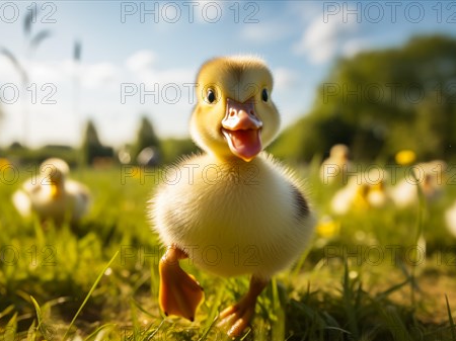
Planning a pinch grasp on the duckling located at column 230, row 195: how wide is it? 8.5 centimetres
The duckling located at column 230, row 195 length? 15.0 centimetres
